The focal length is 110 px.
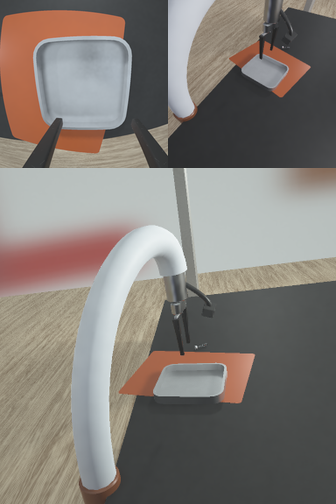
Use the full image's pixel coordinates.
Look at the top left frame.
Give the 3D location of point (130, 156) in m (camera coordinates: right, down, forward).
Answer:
(0.624, 0.984, 1.211)

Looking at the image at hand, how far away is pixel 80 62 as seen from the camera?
0.781 feet

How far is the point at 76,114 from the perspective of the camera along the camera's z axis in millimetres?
276

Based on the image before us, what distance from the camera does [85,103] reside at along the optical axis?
10.44 inches

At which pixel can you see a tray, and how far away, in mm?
(83, 80), 249 mm

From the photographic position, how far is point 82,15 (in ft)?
0.69

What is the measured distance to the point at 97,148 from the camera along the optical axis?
314 mm

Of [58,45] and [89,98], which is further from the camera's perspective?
[89,98]

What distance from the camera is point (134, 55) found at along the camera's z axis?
229 mm

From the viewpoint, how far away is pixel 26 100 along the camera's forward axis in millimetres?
276

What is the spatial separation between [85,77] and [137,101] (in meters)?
0.15

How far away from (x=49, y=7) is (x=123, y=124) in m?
0.35

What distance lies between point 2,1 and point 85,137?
468 mm

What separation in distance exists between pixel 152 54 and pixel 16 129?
462 mm

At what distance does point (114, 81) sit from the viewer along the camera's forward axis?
9.69 inches

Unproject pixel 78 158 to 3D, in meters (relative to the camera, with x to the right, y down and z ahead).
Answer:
(-0.083, 0.985, 1.250)
